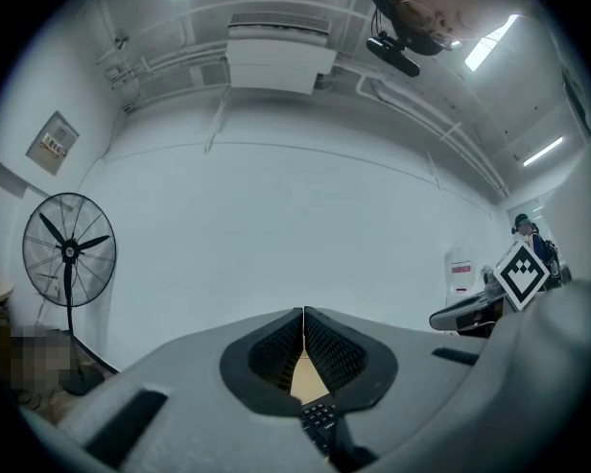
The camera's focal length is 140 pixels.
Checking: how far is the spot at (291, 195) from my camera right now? 98.7 cm
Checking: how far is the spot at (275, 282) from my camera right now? 82.6 cm
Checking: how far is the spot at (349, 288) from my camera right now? 88.2 cm
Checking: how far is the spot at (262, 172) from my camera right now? 100.1 cm
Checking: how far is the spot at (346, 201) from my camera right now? 104.4 cm
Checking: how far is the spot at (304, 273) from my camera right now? 86.4 cm
